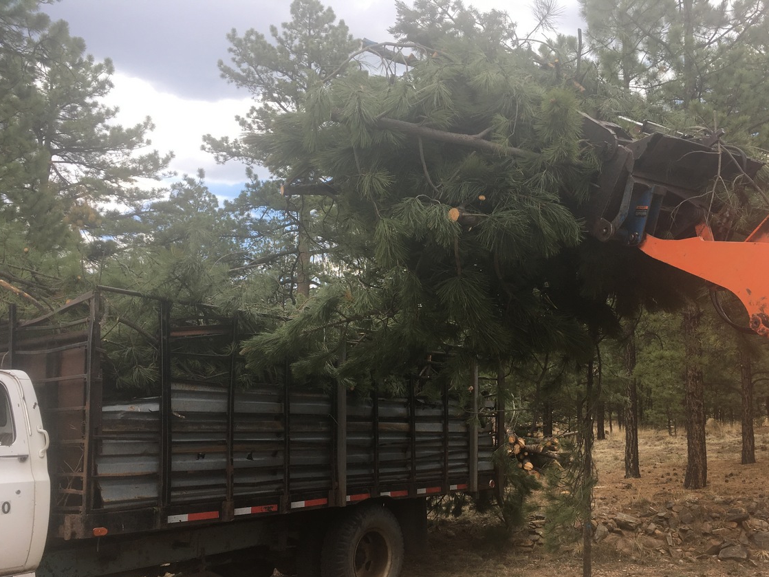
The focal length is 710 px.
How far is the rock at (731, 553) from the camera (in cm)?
858.6
